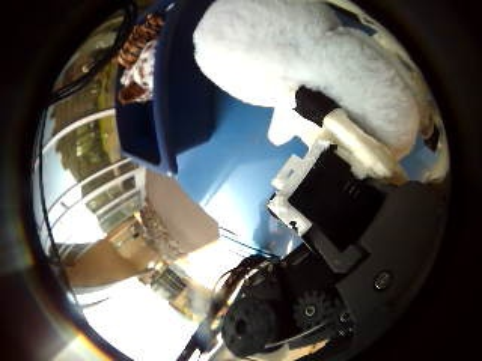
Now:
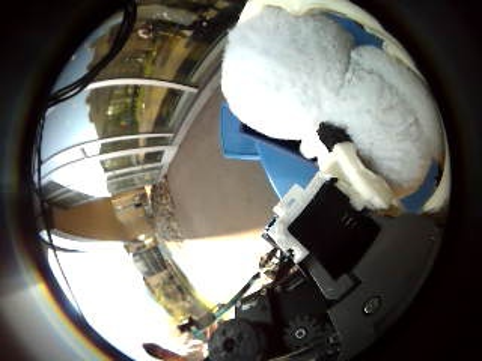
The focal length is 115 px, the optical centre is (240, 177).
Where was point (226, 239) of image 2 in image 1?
[222, 242]
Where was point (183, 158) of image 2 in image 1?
[154, 177]
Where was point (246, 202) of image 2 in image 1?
hidden
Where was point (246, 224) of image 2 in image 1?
hidden
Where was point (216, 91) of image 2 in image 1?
hidden
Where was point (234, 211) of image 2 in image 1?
hidden
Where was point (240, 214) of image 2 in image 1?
hidden
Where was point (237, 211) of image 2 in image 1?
hidden
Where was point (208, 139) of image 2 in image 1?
hidden
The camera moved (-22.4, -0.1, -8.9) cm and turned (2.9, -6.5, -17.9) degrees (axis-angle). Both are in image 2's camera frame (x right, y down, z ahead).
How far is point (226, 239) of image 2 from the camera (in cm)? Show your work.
Match in image 1: (222, 242)
Lens distortion: too large to triangulate
Estimated depth ≈ 201.1 cm
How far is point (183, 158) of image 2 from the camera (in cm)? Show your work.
Match in image 1: (154, 177)
Lens distortion: too large to triangulate
Estimated depth ≈ 252.1 cm
